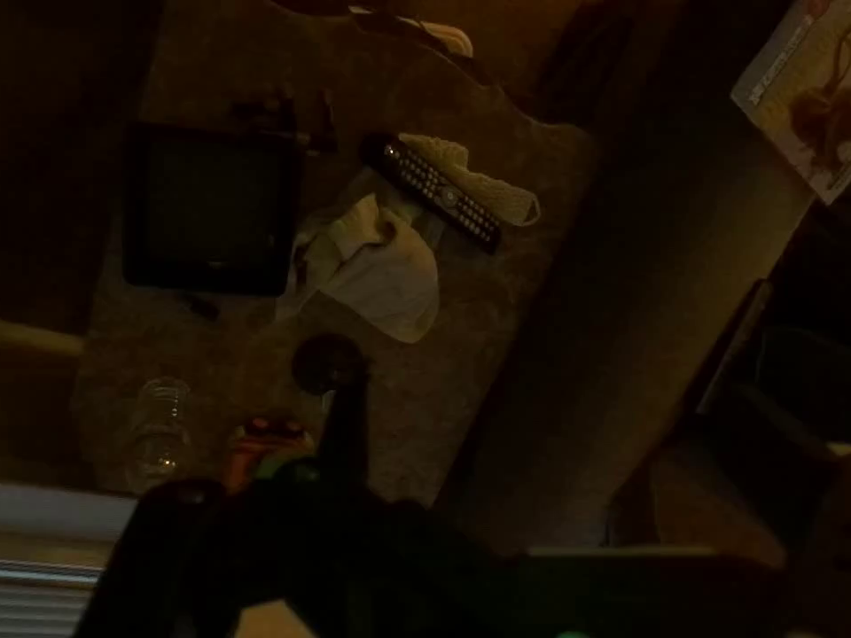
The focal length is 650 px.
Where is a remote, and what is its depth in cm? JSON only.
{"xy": [389, 156], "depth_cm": 71.9}
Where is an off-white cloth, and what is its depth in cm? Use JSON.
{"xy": [366, 255], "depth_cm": 74.3}
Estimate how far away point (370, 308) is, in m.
0.823
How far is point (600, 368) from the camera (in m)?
0.835
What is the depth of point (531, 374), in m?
0.890
